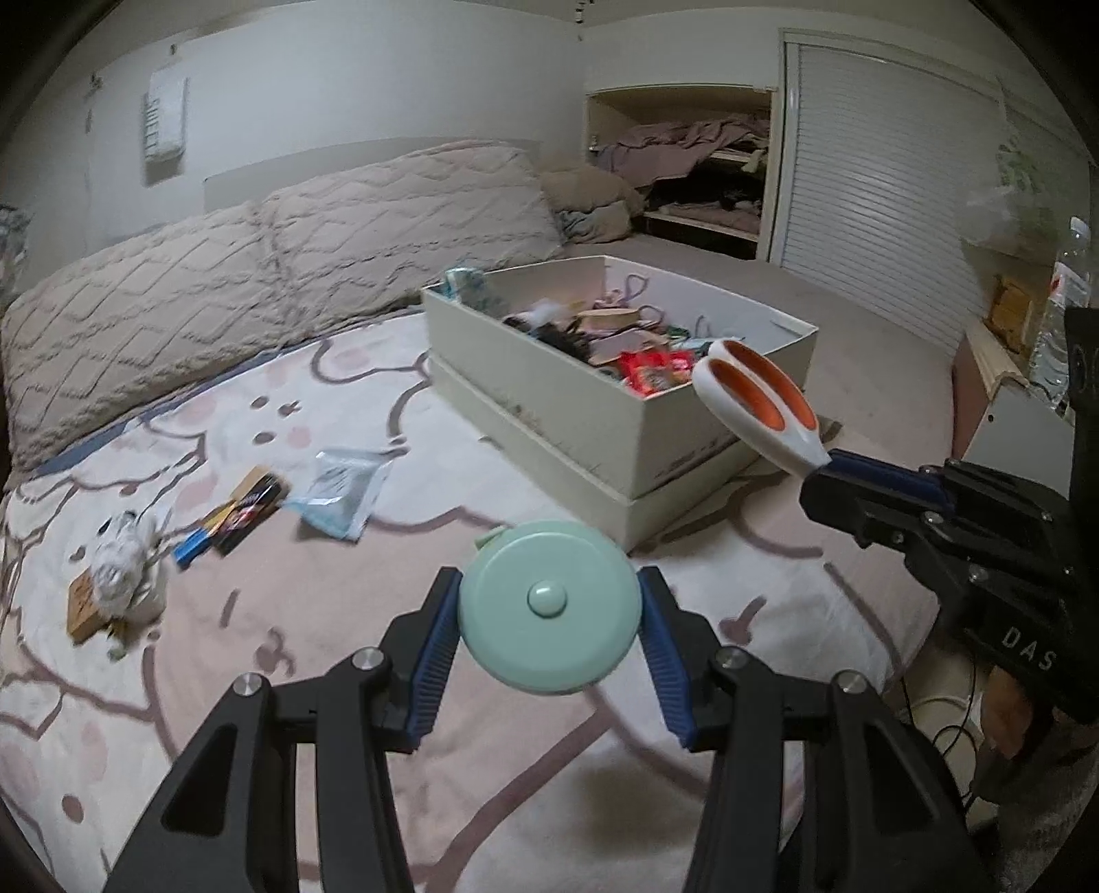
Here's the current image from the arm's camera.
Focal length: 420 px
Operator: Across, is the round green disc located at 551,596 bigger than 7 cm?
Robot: no
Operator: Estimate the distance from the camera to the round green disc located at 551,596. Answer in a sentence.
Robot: The picture puts the round green disc located at 551,596 at a depth of 10.2 cm.
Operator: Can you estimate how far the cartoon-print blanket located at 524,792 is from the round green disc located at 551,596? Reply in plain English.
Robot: Straight-line distance, the round green disc located at 551,596 to the cartoon-print blanket located at 524,792: 12.7 cm.
